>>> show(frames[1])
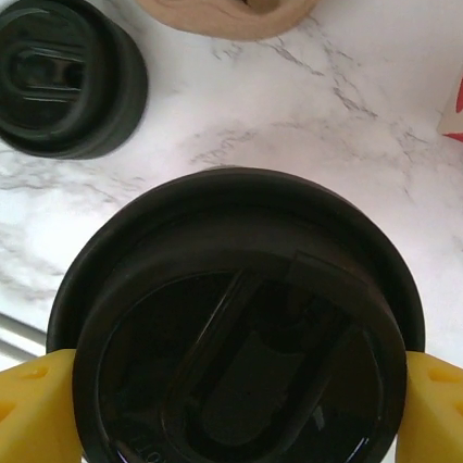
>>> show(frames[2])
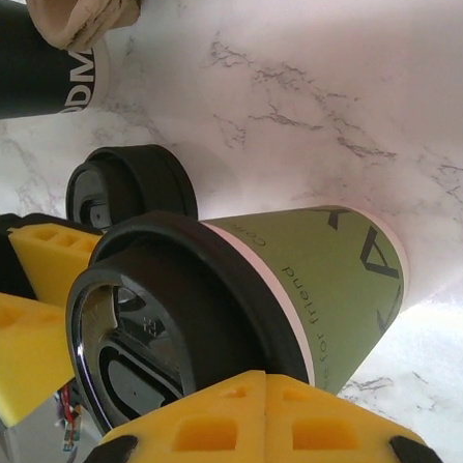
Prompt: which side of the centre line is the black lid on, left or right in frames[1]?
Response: left

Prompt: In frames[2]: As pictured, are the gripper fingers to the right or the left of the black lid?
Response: right

